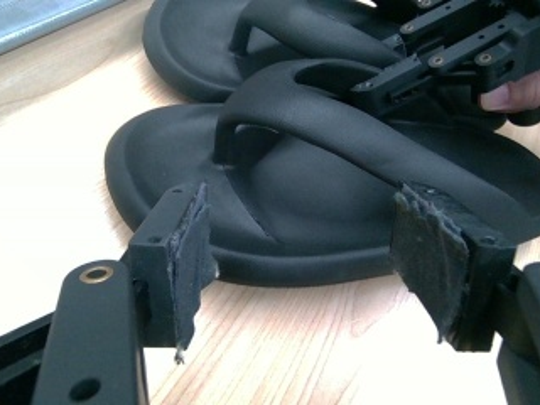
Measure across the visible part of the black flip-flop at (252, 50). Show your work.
Actual span: about 14.8 cm
Edges: (145, 50), (394, 50)
Span in the image = 394 - 145 = 249 px
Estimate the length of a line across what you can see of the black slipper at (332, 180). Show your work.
Actual span: about 11.0 cm
Edges: (308, 61), (352, 278)
Span in the image = sqrt((352 - 308)^2 + (278 - 61)^2) = 221 px
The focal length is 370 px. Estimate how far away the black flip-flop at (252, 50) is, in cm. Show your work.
Distance from the camera = focal length * actual span / span in the image = 370 * 14.8 / 249 = 22.0 cm
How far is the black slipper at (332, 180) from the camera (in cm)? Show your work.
Distance from the camera = focal length * actual span / span in the image = 370 * 11.0 / 221 = 18.4 cm
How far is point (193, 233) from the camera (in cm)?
8.6
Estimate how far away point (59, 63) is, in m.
0.214
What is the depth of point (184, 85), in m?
0.220
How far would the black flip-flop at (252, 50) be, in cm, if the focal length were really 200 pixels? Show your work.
Distance from the camera = focal length * actual span / span in the image = 200 * 14.8 / 249 = 11.9 cm
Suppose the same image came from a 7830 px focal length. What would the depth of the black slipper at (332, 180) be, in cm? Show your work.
Distance from the camera = focal length * actual span / span in the image = 7830 * 11.0 / 221 = 389.7 cm
